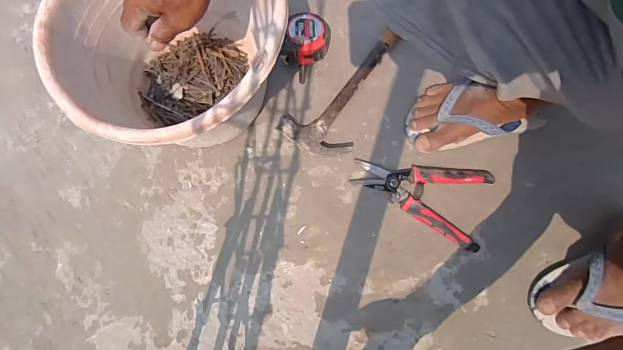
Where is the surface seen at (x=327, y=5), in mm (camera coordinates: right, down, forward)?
(28, -295, 673)

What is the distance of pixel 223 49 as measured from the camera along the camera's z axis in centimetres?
61.6

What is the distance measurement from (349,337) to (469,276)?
197 millimetres

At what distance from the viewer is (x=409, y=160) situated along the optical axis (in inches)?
23.75

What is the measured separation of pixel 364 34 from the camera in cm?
65.8

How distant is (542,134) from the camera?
615 mm

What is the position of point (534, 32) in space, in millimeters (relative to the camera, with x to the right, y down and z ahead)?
(186, -119, 324)

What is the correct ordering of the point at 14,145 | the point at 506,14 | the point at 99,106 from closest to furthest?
the point at 506,14
the point at 99,106
the point at 14,145

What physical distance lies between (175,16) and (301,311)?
407 millimetres

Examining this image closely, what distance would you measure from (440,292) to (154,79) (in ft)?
1.764

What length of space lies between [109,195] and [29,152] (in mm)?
147

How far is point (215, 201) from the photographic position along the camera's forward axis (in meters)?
0.585

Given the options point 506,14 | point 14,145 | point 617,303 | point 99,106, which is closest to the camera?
point 506,14

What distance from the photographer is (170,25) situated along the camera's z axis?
402mm

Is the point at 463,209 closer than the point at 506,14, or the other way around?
the point at 506,14

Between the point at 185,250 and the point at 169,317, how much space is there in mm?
93

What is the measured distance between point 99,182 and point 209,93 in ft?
0.705

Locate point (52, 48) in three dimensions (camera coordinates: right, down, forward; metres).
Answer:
(-0.289, -0.141, 0.432)

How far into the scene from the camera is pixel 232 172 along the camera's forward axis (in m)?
0.594

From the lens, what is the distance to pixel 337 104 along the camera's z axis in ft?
1.968

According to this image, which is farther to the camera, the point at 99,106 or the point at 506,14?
the point at 99,106

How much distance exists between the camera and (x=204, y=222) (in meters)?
0.577
